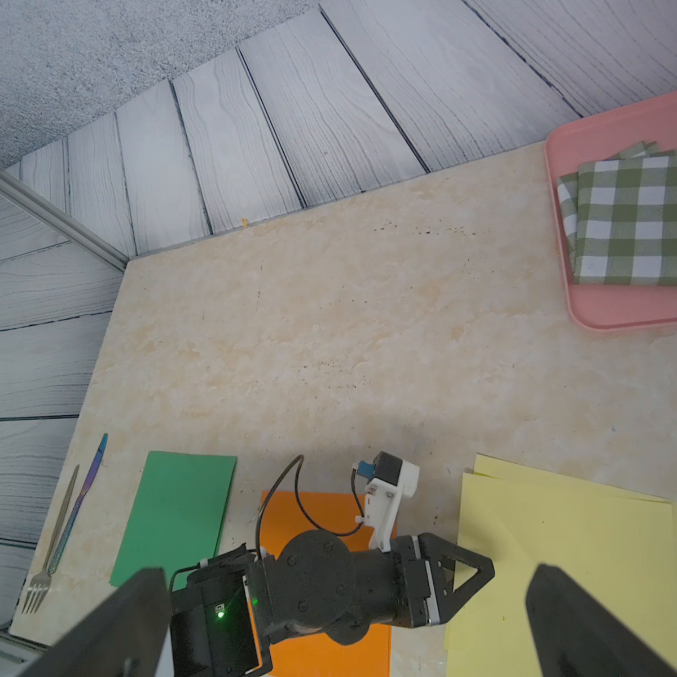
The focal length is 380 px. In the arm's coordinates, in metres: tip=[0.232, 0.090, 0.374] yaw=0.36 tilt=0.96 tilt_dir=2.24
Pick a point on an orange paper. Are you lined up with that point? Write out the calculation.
Orange paper: at (296, 654)
Spot straight below the gripper: (489, 552)
Offset right in the picture ≈ -0.224 m
Offset up in the picture ≈ -0.102 m
Picture right, in the arm's axes = (cos(yaw), sin(yaw)) = (cos(0.36), sin(0.36)) = (0.936, 0.352)
Picture up, in the arm's axes = (-sin(yaw), cos(yaw)) = (-0.352, 0.936)
Move = offset right × picture right + offset up × picture up = -0.224 × (0.936, 0.352) + (-0.102) × (-0.352, 0.936) = (-0.174, -0.174) m
New position = tip + move = (0.232, 0.090) + (-0.174, -0.174) = (0.058, -0.084) m
Length of the move = √((-0.174)² + (-0.174)²) = 0.246 m
Lined up (within 0.02 m)? 0.246 ≥ 0.02, so no
